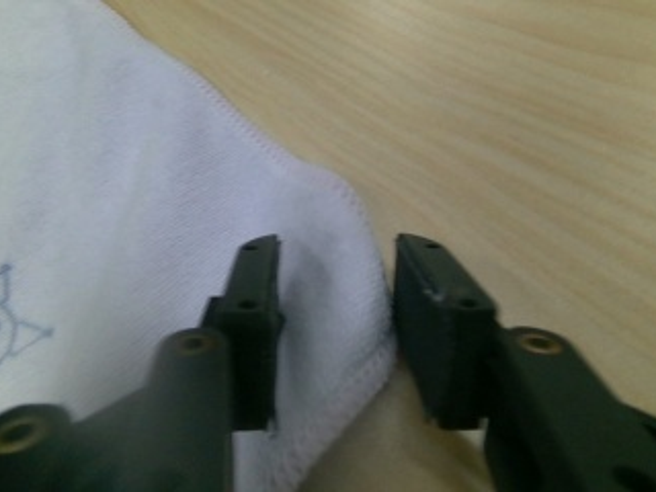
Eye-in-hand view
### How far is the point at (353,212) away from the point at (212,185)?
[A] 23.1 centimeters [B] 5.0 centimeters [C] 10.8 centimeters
B

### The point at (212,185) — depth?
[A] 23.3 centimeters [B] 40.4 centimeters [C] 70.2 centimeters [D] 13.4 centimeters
D

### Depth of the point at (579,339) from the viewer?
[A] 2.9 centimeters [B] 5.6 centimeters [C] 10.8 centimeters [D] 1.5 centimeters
C

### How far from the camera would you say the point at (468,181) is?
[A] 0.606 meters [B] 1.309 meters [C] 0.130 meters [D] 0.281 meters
C

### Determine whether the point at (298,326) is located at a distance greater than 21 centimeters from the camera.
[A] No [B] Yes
A

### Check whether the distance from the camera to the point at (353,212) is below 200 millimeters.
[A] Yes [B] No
A

